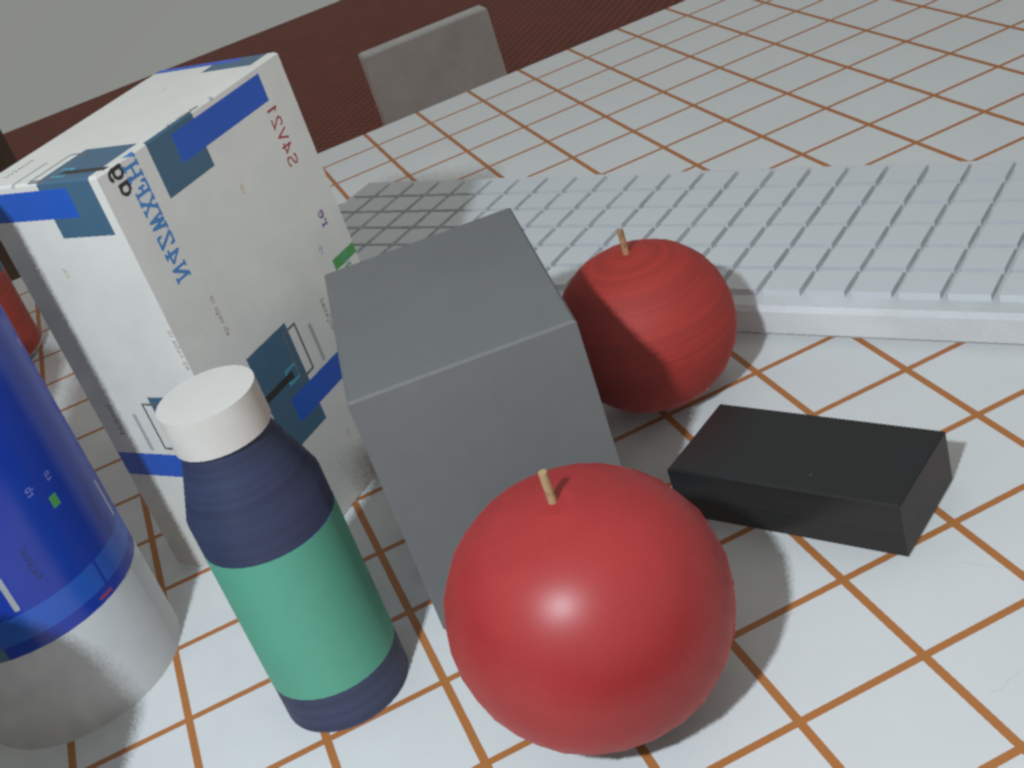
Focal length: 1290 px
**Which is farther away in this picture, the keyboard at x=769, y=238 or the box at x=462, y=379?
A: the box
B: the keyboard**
B

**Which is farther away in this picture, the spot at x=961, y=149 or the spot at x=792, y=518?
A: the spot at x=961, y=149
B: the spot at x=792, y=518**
A

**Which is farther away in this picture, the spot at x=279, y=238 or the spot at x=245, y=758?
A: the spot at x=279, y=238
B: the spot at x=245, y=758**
A

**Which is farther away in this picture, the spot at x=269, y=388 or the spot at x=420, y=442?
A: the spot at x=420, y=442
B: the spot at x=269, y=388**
B

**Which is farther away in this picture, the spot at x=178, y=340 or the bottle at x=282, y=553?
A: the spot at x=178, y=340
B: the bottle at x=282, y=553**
A

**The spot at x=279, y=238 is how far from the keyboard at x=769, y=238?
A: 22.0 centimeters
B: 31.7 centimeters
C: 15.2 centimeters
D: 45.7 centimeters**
A

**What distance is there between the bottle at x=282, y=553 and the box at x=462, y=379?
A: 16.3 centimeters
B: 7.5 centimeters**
B

